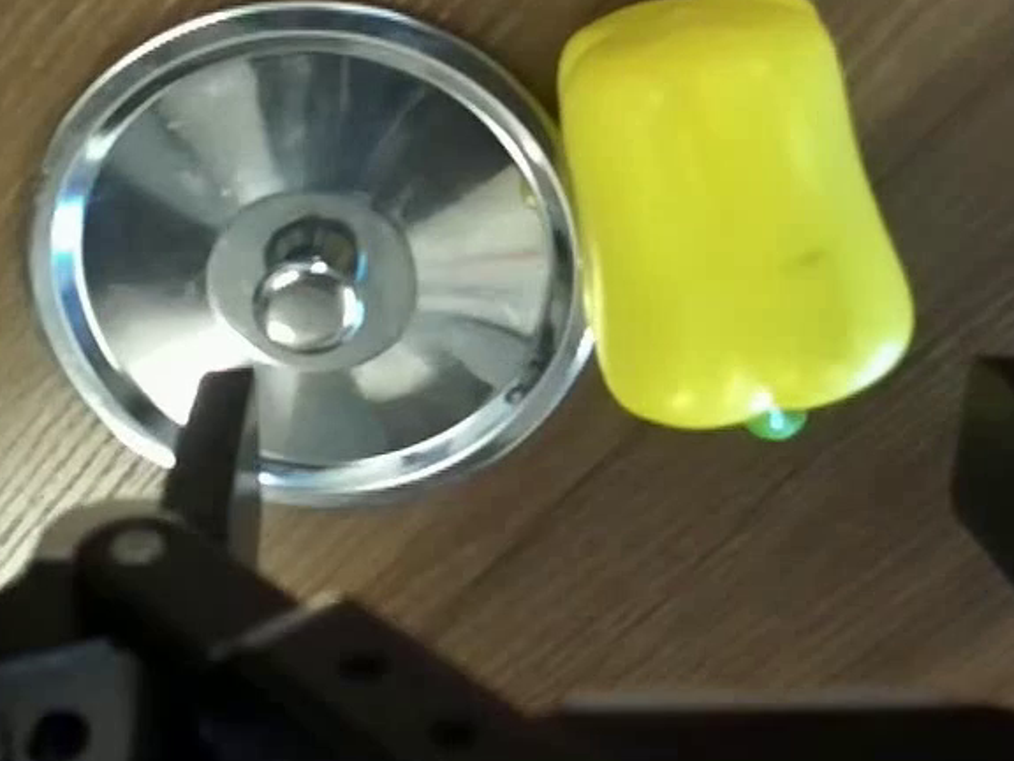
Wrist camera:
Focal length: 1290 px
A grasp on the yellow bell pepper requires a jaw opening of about 4.2 centimetres.
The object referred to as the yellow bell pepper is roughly 6.5 centimetres long.
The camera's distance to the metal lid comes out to 22.0 centimetres.
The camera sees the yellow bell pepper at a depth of 18.4 centimetres.
